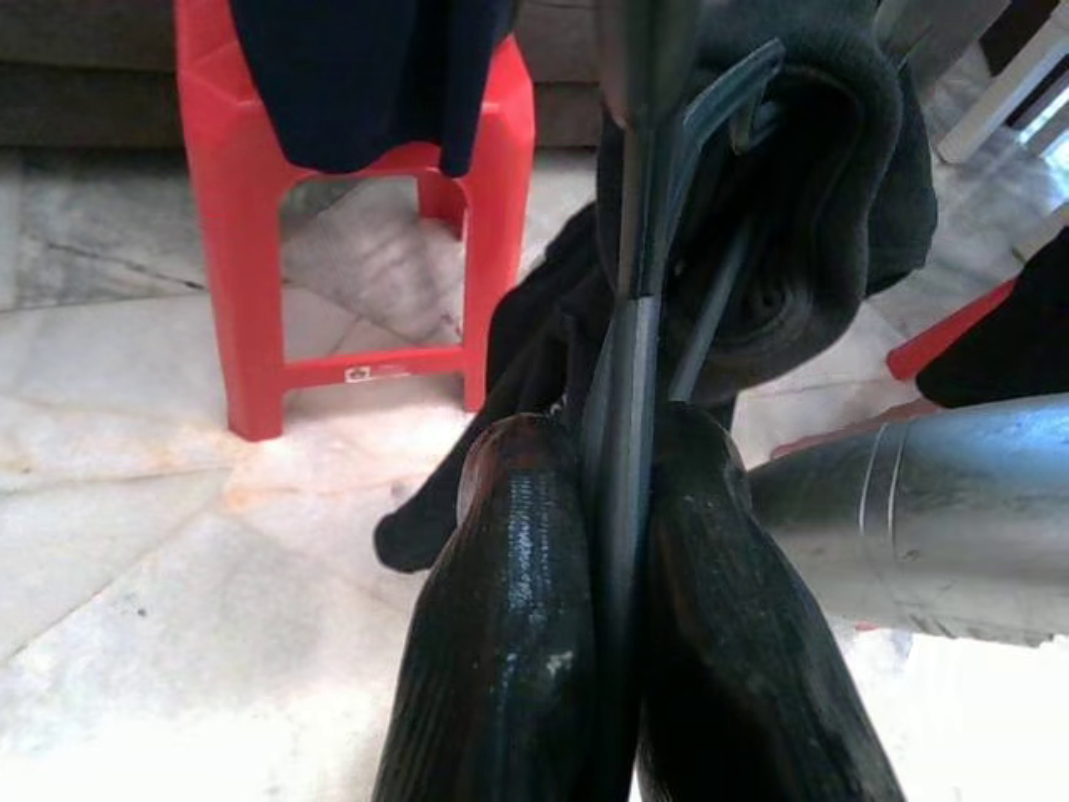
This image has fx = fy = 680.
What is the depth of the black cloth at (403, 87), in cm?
45.3
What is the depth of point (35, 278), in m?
0.823
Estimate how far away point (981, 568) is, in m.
0.260
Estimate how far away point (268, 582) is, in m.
0.708
